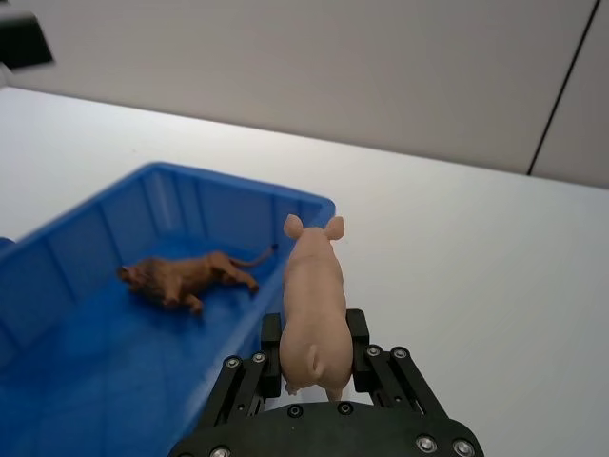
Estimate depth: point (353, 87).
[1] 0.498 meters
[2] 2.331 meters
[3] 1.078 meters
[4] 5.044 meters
[1] 0.498 meters
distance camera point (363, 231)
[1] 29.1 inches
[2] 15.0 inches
[2] 15.0 inches
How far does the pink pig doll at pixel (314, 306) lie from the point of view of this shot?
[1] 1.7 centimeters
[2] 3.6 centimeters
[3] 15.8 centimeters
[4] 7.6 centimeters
[3] 15.8 centimeters
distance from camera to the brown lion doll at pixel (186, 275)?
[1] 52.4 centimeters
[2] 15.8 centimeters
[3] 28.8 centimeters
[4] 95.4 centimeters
[3] 28.8 centimeters
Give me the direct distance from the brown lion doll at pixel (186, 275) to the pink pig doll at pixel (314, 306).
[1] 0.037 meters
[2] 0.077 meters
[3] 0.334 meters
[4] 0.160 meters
[4] 0.160 meters
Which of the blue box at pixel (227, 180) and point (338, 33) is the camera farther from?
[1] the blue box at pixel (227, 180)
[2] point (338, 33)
[2] point (338, 33)
